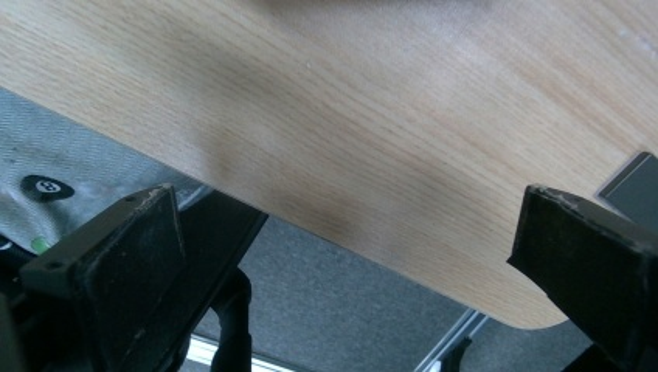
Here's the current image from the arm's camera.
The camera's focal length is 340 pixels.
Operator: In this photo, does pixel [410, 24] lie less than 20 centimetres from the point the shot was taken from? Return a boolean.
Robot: true
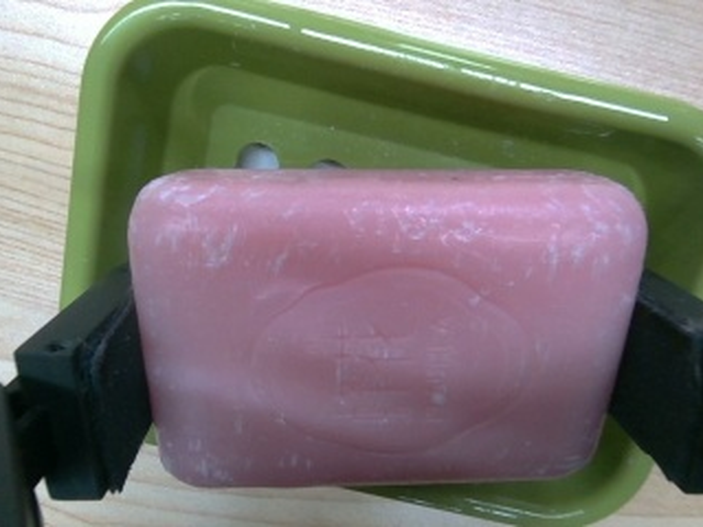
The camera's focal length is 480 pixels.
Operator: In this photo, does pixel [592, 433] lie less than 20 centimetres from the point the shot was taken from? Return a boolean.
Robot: true
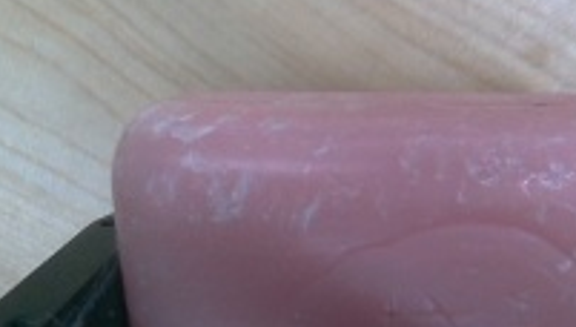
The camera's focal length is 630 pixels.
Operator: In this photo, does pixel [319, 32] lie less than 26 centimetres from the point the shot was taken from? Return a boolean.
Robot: true
